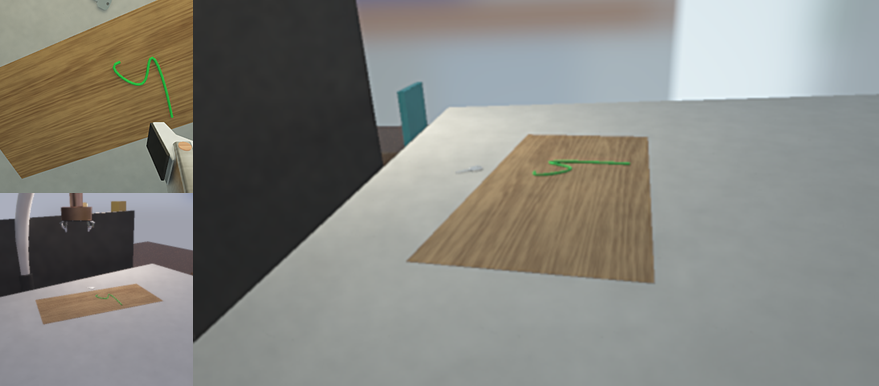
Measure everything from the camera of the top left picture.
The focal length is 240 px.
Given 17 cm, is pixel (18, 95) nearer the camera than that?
No
